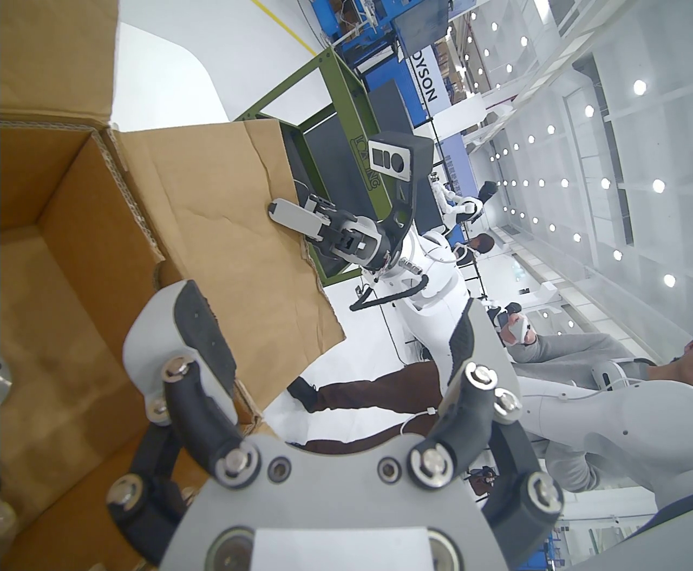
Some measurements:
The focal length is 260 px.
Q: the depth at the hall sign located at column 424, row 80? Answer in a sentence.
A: From where the picture was taken, the hall sign located at column 424, row 80 is about 468.9 cm away.
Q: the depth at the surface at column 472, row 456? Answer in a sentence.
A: From where the picture was taken, the surface at column 472, row 456 is about 6.2 cm away.
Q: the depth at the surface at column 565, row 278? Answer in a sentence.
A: From where the picture was taken, the surface at column 565, row 278 is about 539.4 cm away.
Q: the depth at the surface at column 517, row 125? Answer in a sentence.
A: From where the picture was taken, the surface at column 517, row 125 is about 556.5 cm away.
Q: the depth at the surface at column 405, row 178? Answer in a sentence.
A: From where the picture was taken, the surface at column 405, row 178 is about 25.4 cm away.
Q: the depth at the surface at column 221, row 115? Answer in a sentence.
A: From where the picture was taken, the surface at column 221, row 115 is about 49.2 cm away.
